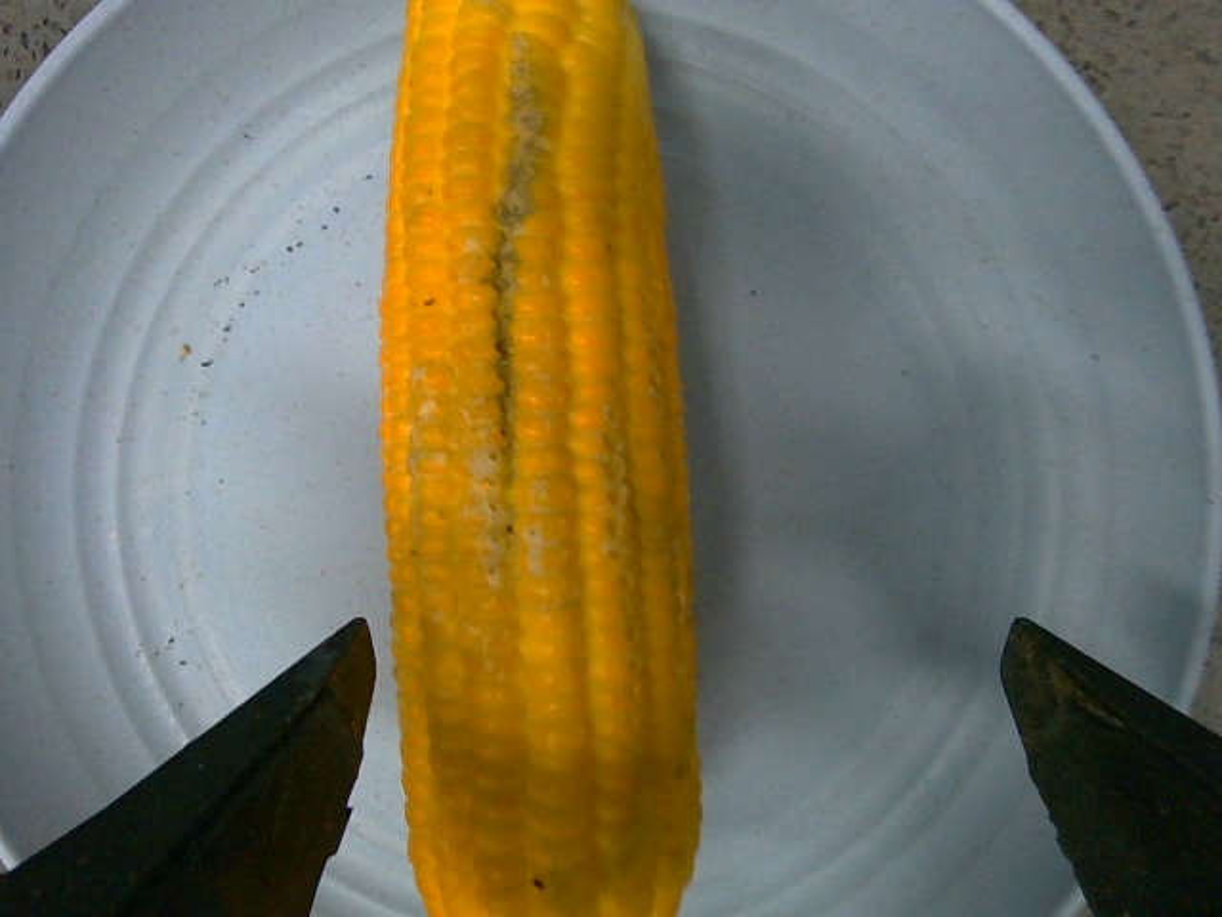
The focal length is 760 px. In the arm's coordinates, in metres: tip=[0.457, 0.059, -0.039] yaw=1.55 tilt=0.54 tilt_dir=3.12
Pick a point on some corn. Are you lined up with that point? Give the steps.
Corn: pixel (541, 535)
Going straight down, the gripper lands at: (669, 633)
Gap right in the picture ≈ -0.017 m
Gap up in the picture ≈ 0.014 m
Picture right, in the arm's axes = (cos(yaw), sin(yaw)) = (cos(1.55), sin(1.55)) = (0.021, 1.000)
Picture up, in the arm's axes = (-sin(yaw), cos(yaw)) = (-1.000, 0.021)
Move = gap right × picture right + gap up × picture up = -0.017 × (0.021, 1.000) + 0.014 × (-1.000, 0.021) = (-0.014, -0.017) m
Target = tip + move = (0.457, 0.059) + (-0.014, -0.017) = (0.443, 0.042) m
Distance to move = √((-0.014)² + (-0.017)²) = 0.022 m
Lined up (within 0.02 m)? 0.022 ≥ 0.02, so no
